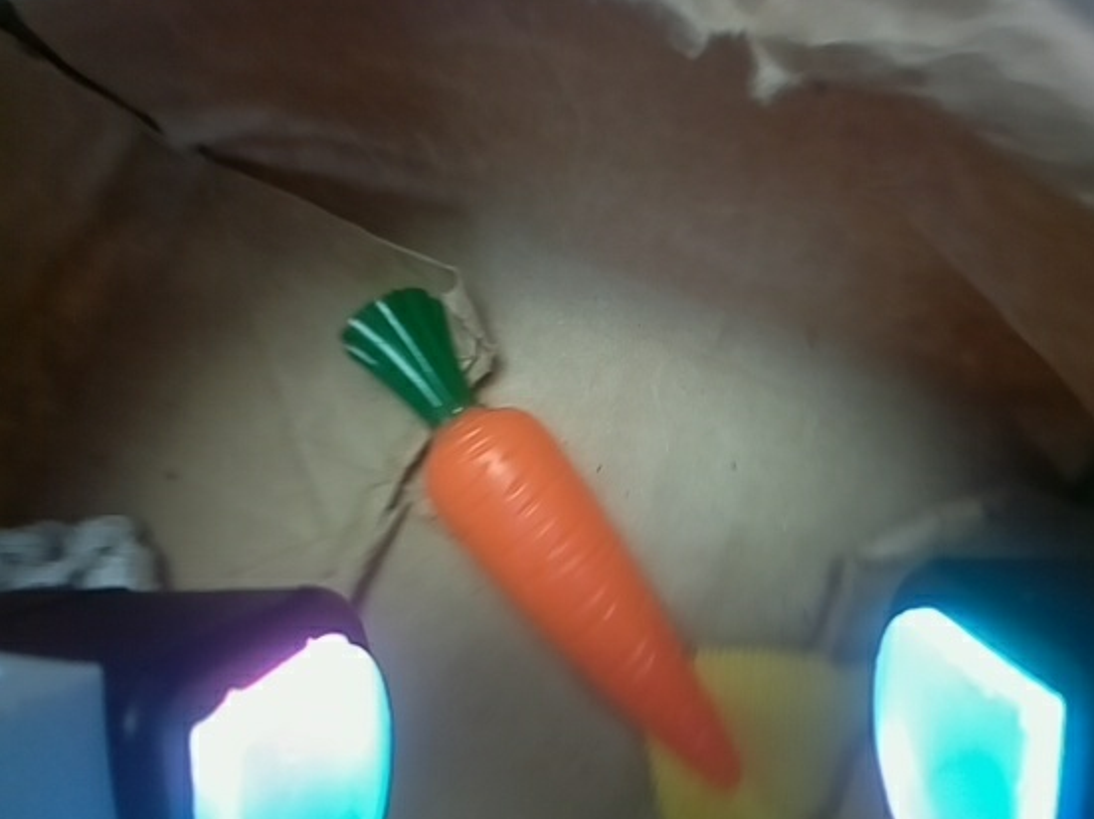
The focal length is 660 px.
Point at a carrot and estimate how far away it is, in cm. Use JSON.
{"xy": [512, 497], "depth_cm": 13.3}
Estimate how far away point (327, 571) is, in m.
0.16
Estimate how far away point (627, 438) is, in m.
0.16
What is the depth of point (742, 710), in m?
0.14
